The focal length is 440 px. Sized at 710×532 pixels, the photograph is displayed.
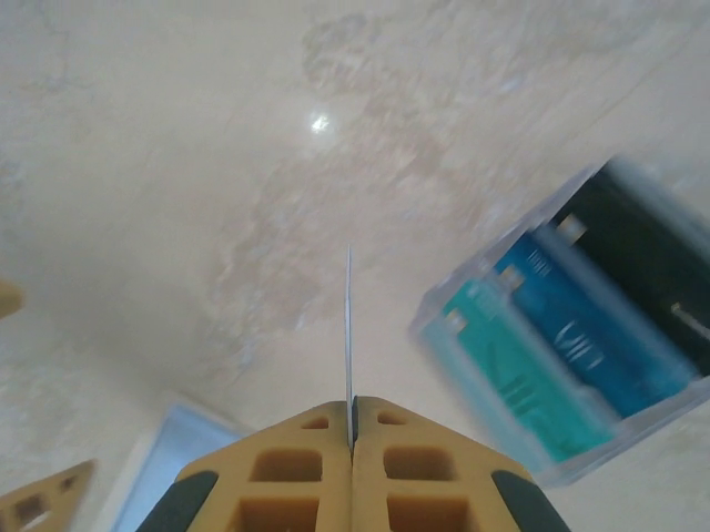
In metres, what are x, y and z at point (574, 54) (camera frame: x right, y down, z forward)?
(0.151, -0.142, 0.295)

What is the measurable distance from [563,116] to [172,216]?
291mm

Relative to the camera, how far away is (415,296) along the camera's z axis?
0.270 m

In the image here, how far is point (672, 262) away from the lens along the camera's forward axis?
174 mm

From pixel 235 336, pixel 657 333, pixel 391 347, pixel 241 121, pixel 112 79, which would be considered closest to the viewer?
pixel 657 333

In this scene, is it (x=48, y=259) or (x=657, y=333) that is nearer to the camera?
(x=657, y=333)

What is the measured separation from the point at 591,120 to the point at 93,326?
14.90 inches

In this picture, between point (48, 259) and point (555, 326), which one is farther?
point (48, 259)

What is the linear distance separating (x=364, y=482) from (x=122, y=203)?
365 mm

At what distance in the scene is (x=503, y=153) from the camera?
28.5 cm

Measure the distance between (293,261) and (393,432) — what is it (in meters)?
0.233

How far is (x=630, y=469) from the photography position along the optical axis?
0.213 metres

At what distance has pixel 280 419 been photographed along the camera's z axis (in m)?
0.267

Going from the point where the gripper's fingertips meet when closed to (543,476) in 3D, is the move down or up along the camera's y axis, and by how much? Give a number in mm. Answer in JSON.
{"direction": "down", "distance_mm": 67}

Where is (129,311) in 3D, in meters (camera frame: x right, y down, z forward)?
(-0.166, 0.036, 0.323)

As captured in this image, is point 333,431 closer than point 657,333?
Yes

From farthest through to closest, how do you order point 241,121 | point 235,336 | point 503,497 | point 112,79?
point 112,79
point 241,121
point 235,336
point 503,497

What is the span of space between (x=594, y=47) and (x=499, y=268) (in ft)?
0.634

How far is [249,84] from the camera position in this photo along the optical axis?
14.47 inches

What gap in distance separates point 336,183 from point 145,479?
23.1cm

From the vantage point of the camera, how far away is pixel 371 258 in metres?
0.286

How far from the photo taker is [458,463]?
0.216 feet

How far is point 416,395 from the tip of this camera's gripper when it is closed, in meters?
0.166

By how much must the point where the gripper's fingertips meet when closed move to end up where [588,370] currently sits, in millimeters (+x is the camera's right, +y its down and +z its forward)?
(102, 13, 96)

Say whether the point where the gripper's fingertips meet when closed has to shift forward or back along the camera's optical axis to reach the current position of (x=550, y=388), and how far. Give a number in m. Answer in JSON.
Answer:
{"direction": "forward", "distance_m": 0.099}

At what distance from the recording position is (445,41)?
1.076ft

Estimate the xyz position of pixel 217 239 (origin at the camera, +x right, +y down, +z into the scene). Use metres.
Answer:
(-0.099, -0.017, 0.323)
